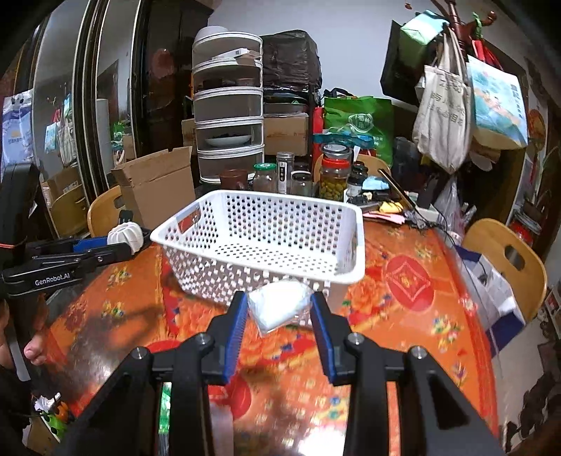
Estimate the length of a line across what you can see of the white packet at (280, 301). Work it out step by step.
True size ~ 2.6 cm
Edge pixels: (277, 281), (285, 325)
Size in pixels = sqrt((285 - 277)**2 + (325 - 281)**2) = 45 px
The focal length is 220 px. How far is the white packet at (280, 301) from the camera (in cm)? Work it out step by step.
Distance from the camera = focal length * true size / size in pixels = 220 * 2.6 / 45 = 12.7 cm
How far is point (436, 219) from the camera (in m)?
0.54
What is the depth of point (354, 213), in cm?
32.6
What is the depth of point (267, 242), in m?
0.42
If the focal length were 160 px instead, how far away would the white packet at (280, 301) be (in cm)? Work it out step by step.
Distance from the camera = focal length * true size / size in pixels = 160 * 2.6 / 45 = 9.2 cm
